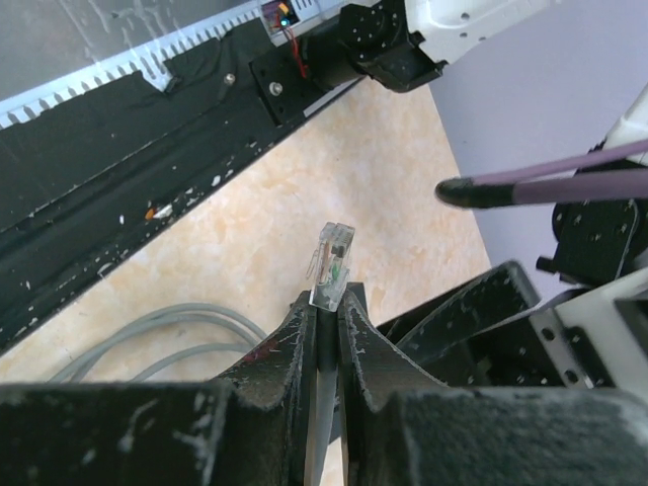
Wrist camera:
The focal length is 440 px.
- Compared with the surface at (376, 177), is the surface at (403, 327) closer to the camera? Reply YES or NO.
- YES
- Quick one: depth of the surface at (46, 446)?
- 1.2 inches
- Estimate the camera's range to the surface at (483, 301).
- 7.3 inches
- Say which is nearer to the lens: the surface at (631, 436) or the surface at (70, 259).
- the surface at (631, 436)
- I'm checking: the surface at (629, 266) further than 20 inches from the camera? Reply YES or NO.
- NO
